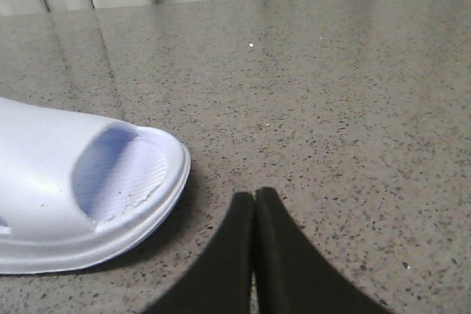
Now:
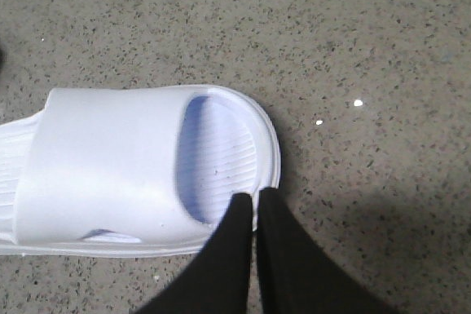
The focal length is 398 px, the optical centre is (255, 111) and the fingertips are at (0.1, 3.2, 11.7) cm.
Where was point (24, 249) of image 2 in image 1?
out of view
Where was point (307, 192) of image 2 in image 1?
[208, 227]
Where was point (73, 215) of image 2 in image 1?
out of view
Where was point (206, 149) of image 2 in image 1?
[117, 177]
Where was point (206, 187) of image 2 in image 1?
[104, 205]
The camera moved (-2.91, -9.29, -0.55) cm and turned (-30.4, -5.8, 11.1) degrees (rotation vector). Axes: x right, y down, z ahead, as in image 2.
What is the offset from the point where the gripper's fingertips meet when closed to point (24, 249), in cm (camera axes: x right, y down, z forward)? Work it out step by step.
Match in image 1: out of view, so can't triangulate
Estimated depth ≈ 23.3 cm
Right of the camera = (x - centre x) * depth / focal length = (24 - 255) * 23.3 / 398 = -13.5 cm
Down from the camera = (y - centre y) * depth / focal length = (249 - 111) * 23.3 / 398 = 8.1 cm
Offset = (right, down, depth) - fingertips = (-13.5, 8.1, 23.3) - (0.1, 3.2, 11.7) = (-13.6, 4.9, 11.6) cm
Between the fingers? no
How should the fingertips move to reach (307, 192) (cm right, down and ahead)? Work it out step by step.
Match in image 1: (208, 227)
Lens distortion: small
With the camera's turn undone = (208, 227) rotated by (30.4, 5.8, -11.1) degrees = (252, 15)
Disparity in y = 15 - 192 = -177 px
Pixels from centre = 15 - 111 = -96 px
Depth = (focal length * move down - pixels from centre * move ahead) / disparity = (398 * (-9.29) - (-96) * (-0.55)) / (-177) = (-3697.42 - 52.8) / (-177) = -3750.22 / (-177) = 21.2 cm
Right of the camera = (x - centre x) * depth / focal length = (307 - 255) * 21.2 / 398 = 2.8 cm
Down from the camera = (y - centre y) * depth / focal length = (192 - 111) * 21.2 / 398 = 4.3 cm
Offset = (right, down, depth) - fingertips = (2.8, 4.3, 21.2) - (0.1, 3.2, 11.7) = (2.7, 1.1, 9.5) cm
Between the fingers? no
